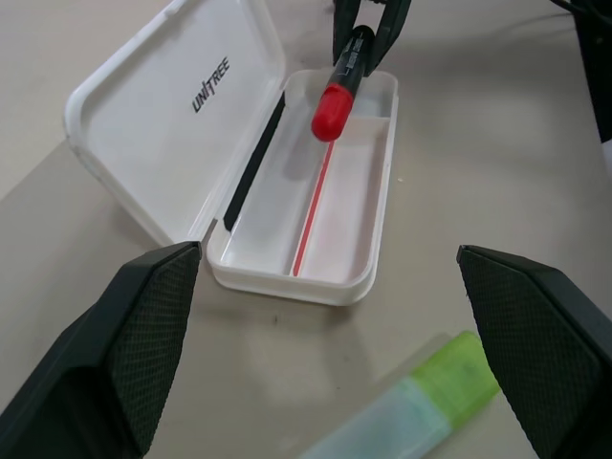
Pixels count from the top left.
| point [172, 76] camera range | 7.7 inches. |
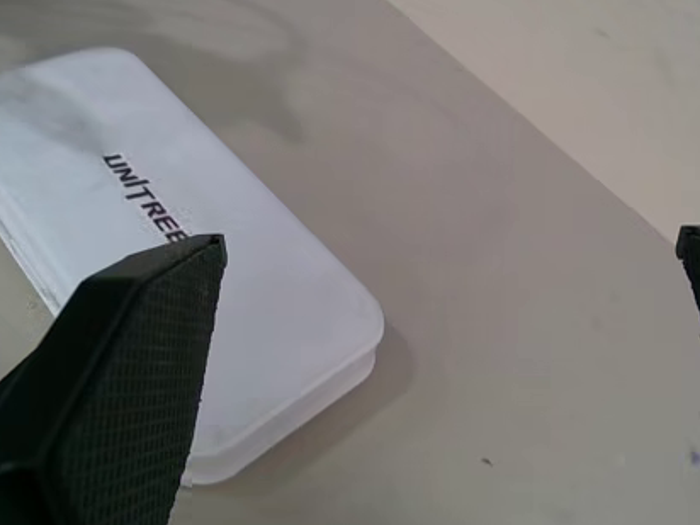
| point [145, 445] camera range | 3.0 inches. |
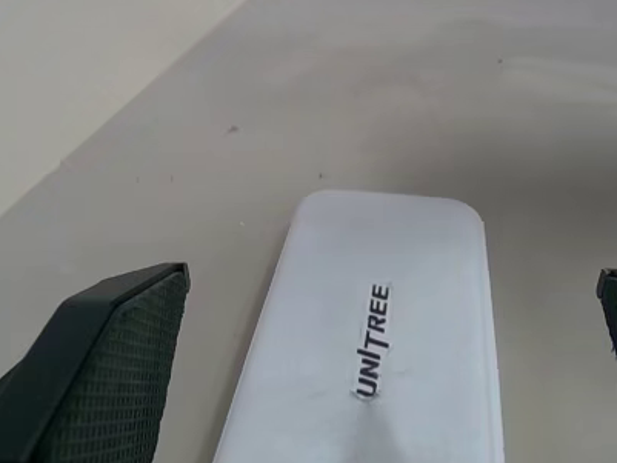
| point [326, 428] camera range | 7.4 inches. |
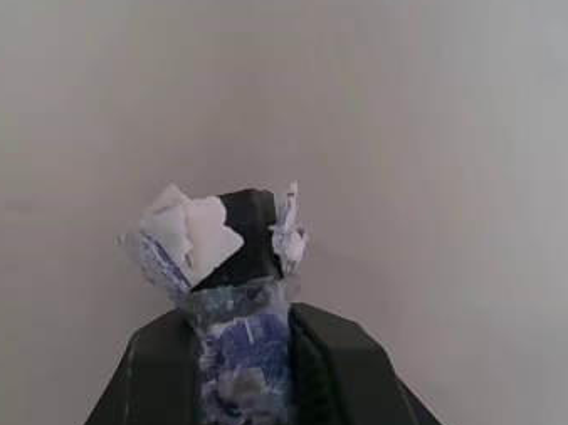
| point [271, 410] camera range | 3.2 inches. |
